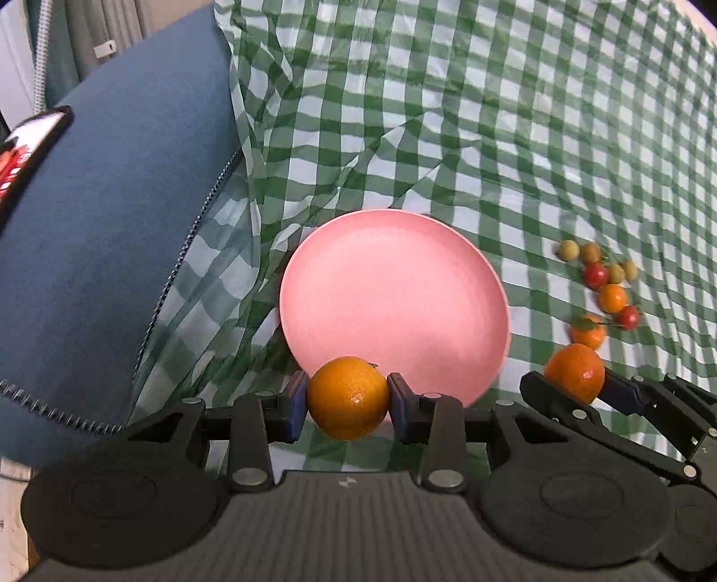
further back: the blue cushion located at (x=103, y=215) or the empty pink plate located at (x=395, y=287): the empty pink plate
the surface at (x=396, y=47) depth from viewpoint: 15.3 in
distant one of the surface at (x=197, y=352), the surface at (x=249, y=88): the surface at (x=249, y=88)
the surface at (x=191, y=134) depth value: 9.1 in
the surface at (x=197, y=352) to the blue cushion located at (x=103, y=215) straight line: 4.7 in
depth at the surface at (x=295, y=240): 11.4 in
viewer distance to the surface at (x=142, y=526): 1.5 in
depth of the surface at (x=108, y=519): 1.4 in
